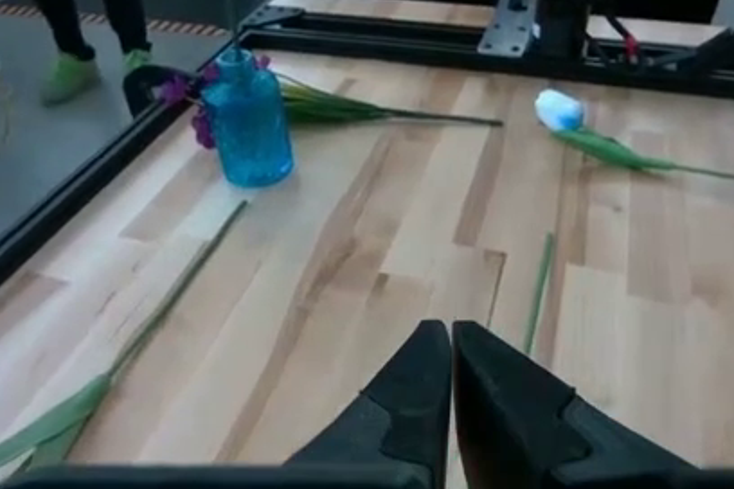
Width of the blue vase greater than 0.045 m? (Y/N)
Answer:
Y
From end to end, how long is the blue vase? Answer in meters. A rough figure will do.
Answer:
Roughly 0.12 m
